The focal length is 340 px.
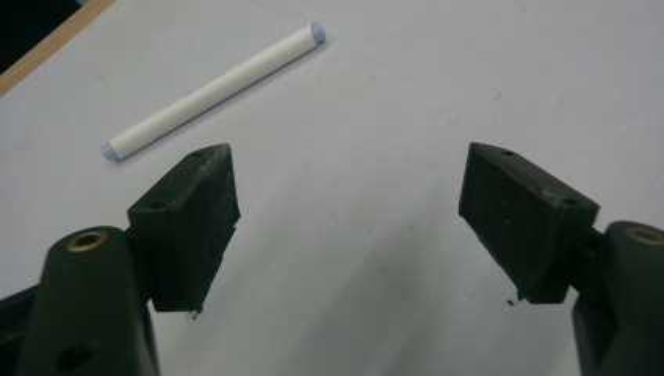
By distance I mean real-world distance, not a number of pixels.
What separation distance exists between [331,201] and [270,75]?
3.80 inches

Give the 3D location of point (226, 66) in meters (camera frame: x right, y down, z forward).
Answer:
(-0.069, -0.079, 0.220)

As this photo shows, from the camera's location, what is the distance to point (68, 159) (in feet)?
0.72

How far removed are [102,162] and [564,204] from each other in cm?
23.6

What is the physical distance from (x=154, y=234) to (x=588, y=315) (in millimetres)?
91

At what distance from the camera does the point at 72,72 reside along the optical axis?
0.888 ft

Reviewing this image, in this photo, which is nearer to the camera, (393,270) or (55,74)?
(393,270)

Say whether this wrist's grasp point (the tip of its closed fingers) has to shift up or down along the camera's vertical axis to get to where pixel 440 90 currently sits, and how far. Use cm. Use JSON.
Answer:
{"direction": "up", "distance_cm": 4.4}

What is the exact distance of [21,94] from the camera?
27.6 centimetres

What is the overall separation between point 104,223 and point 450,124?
187mm

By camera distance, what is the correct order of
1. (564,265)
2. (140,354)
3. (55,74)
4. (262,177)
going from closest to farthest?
(140,354) < (564,265) < (262,177) < (55,74)

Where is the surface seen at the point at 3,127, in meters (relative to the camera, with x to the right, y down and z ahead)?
(-0.251, -0.047, 0.259)

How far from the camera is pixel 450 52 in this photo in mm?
176

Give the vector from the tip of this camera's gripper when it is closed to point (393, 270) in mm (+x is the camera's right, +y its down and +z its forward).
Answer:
(19, 37, 25)

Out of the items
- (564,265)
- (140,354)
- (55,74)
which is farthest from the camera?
(55,74)

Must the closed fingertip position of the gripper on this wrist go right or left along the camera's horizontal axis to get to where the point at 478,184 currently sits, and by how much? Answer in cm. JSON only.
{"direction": "right", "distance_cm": 3.8}

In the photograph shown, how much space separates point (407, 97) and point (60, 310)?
155mm

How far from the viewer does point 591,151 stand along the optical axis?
133mm

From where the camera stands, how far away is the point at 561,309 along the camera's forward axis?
112mm

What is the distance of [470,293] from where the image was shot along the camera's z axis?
122 millimetres

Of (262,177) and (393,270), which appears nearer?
(393,270)

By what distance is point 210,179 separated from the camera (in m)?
0.09

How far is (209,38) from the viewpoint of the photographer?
240 mm

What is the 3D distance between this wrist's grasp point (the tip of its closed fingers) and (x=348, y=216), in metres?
0.04

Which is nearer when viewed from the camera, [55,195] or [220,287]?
[220,287]

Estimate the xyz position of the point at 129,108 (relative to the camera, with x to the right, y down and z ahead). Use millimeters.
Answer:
(-136, -54, 227)

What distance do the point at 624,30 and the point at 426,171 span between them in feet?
0.37
